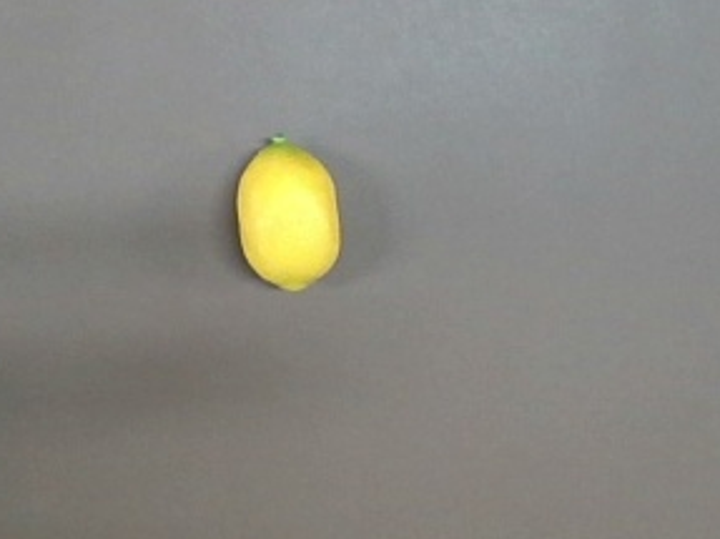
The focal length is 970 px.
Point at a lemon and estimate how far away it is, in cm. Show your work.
Pixel: (287, 186)
Endpoints: (278, 136), (297, 290)
Size in the image = sqrt((297 - 278)^2 + (290 - 136)^2) = 155 px
Actual size: about 9.3 cm
Distance from the camera = focal length * actual size / size in the image = 970 * 9.3 / 155 = 58.2 cm
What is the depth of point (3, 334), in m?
0.616
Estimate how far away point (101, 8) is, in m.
0.590
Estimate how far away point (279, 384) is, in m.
0.626
